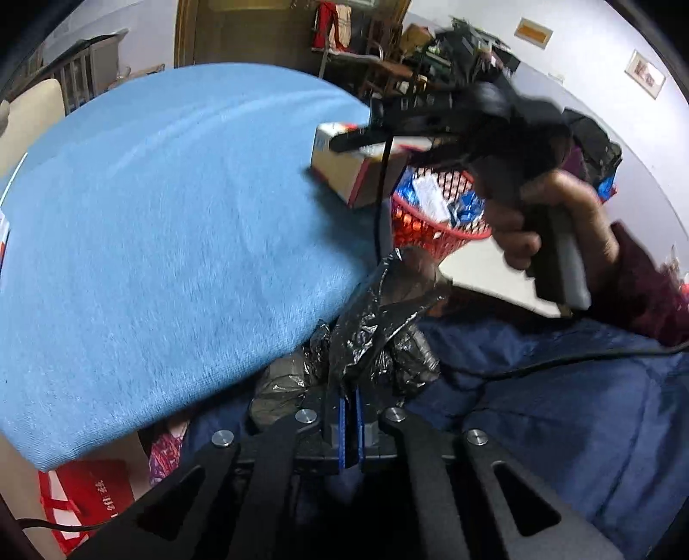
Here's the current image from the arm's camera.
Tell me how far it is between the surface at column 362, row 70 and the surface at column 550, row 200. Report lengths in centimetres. about 249.4 cm
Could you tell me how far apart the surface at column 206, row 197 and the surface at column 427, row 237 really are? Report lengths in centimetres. about 30.2 cm
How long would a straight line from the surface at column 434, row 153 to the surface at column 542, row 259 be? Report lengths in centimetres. about 13.3 cm
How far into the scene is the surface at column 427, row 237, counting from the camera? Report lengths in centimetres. about 37.5 cm
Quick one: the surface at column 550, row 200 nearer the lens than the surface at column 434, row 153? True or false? true
